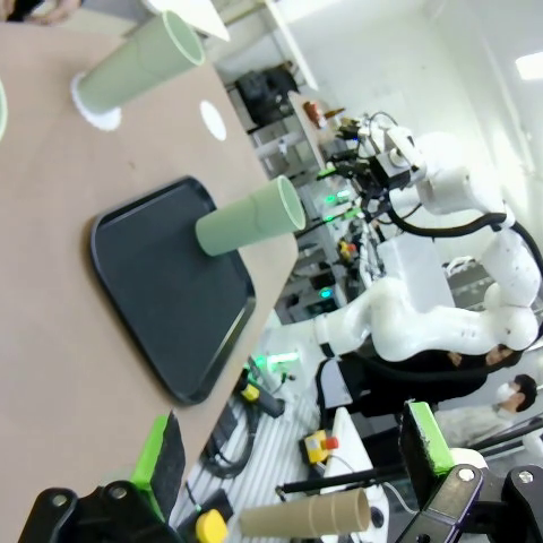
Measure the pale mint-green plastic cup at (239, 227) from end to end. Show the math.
Physical span ≈ 17.7 cm
Edge pixels: (201, 247), (299, 198)
Span in pixels = √((299 - 201)² + (247 - 198)²) = 110 px
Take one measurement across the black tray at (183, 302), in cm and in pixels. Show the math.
Physical span ≈ 26.4 cm
Edge pixels: (135, 200), (221, 371)
Span in pixels = √((221 - 135)² + (371 - 200)²) = 191 px
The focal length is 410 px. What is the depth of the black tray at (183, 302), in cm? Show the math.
Distance from the camera = focal length · physical span / span in pixels = 410 · 26.4 / 191 = 56.7 cm
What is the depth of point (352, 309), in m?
1.007
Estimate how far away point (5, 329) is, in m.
0.302
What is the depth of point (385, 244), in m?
2.577
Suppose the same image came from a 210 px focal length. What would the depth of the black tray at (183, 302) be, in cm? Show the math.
Distance from the camera = focal length · physical span / span in pixels = 210 · 26.4 / 191 = 29.0 cm
